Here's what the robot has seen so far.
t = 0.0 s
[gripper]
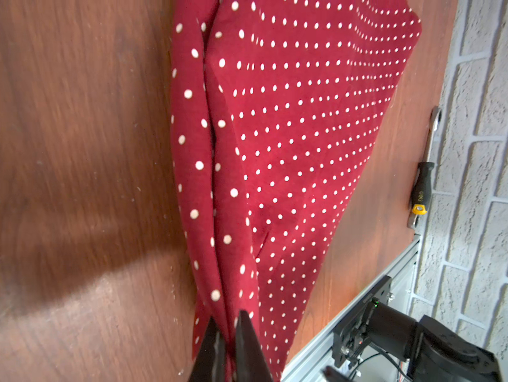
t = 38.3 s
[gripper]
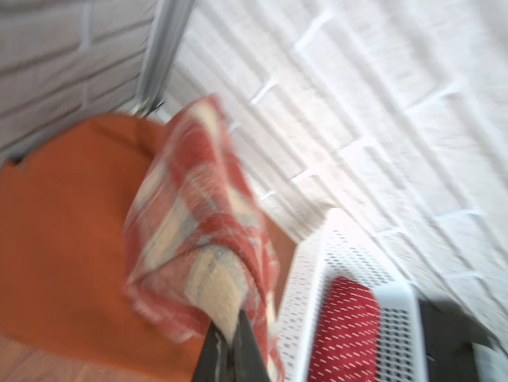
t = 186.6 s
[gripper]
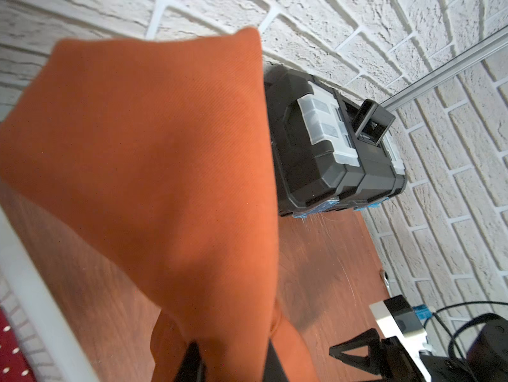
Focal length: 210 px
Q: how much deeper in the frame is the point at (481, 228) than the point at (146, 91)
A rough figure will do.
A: 566 millimeters.
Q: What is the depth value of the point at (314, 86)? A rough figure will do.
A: 345 millimeters.
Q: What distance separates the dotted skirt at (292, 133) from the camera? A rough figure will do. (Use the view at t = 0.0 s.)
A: 166 millimeters.
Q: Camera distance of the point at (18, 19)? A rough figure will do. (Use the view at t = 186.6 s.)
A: 171 millimeters.
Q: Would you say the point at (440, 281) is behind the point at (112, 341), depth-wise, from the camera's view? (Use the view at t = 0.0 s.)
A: Yep.
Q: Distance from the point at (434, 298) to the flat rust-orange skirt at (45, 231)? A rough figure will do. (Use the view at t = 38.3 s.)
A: 662 millimeters.
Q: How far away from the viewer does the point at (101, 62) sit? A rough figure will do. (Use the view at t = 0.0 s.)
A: 91 millimeters.
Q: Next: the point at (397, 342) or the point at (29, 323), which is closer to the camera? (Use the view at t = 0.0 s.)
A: The point at (29, 323).
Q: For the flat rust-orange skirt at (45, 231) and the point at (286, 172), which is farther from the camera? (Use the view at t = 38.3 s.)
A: The point at (286, 172).
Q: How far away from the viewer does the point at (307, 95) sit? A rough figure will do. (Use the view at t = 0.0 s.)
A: 170 millimeters.
